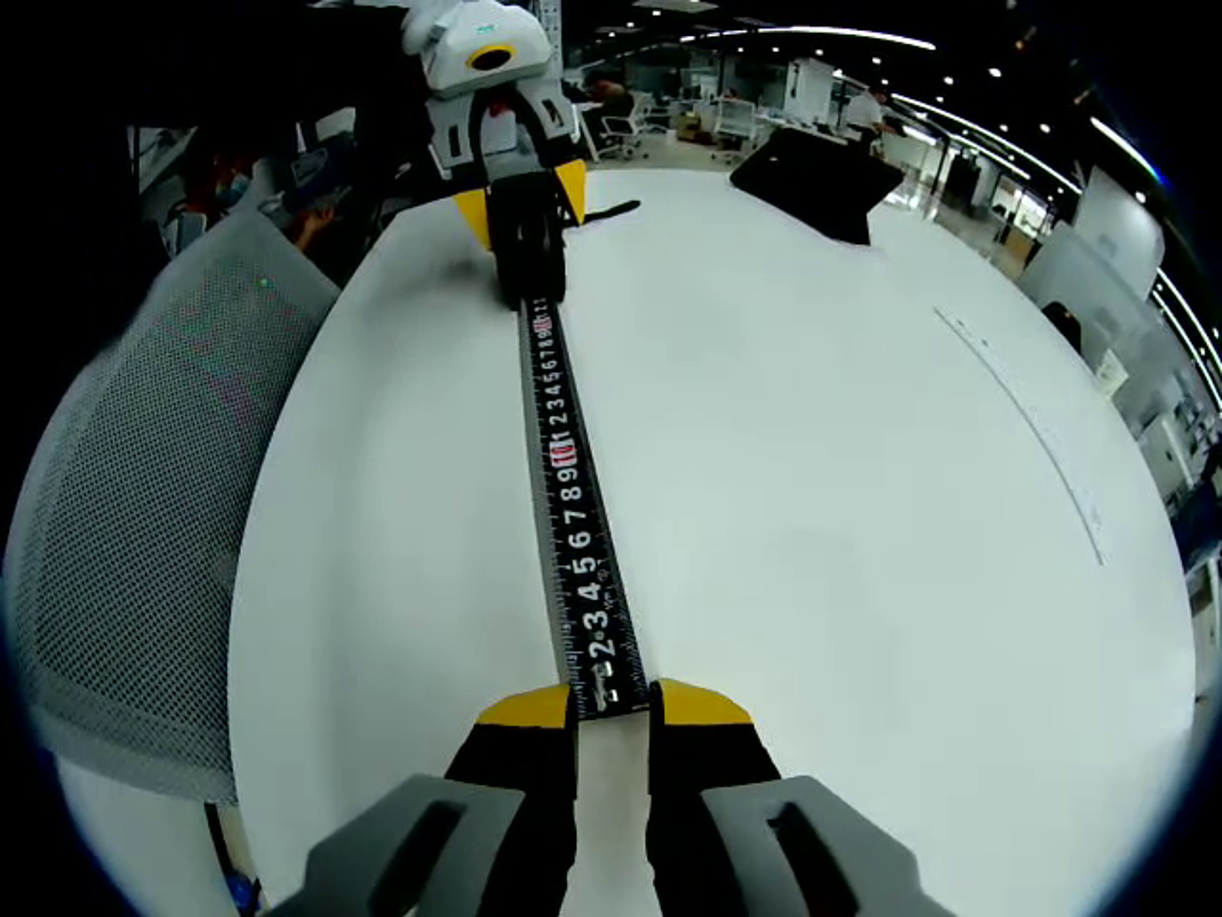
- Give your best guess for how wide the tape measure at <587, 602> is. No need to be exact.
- 3 cm
